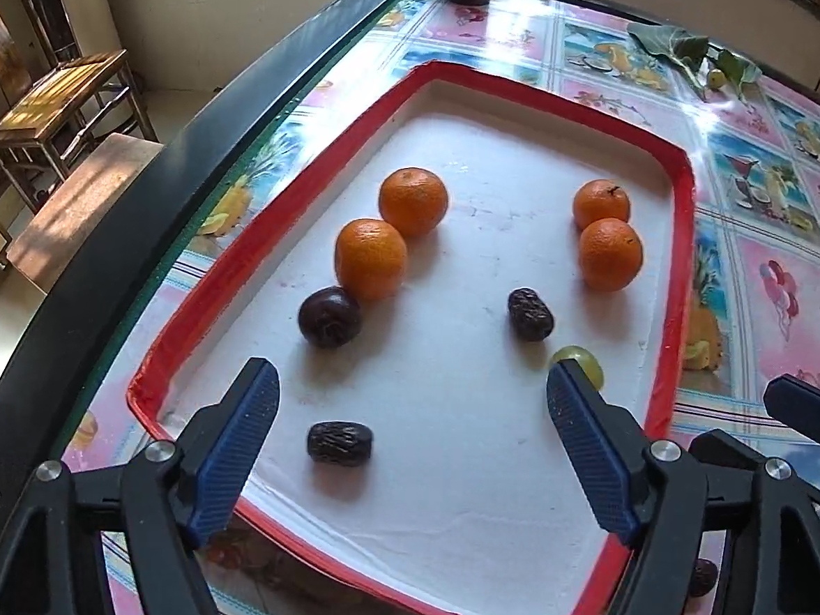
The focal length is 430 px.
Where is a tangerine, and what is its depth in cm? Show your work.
Location: (411, 197)
Opposite edges: (389, 175), (437, 224)
Size in pixels = √((437 - 389)² + (224 - 175)²) = 69 px
Physical size ≈ 3.3 cm
Depth = focal length × physical size / size in pixels = 430 × 3.3 / 69 = 20.6 cm
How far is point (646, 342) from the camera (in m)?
0.185
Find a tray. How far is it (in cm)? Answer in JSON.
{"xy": [466, 521], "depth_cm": 13.9}
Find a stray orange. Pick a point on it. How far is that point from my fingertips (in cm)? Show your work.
Where the fingertips would meet: at (412, 361), depth ≈ 13.1 cm
Stray orange: at (369, 257), depth ≈ 17.7 cm
Ahead = object depth - fingertip depth = 17.7 - 13.1 = 4.6 cm
Right of the fingertips ≈ -1.8 cm
Down from the fingertips ≈ -3.1 cm
Total distance = √(ahead² + right² + down²) = √(4.6² + (-1.8)² + (-3.1)²) = 5.8 cm
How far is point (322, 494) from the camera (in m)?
0.144
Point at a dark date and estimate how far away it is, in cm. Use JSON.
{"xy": [330, 443], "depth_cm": 14.5}
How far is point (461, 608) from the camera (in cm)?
11.7
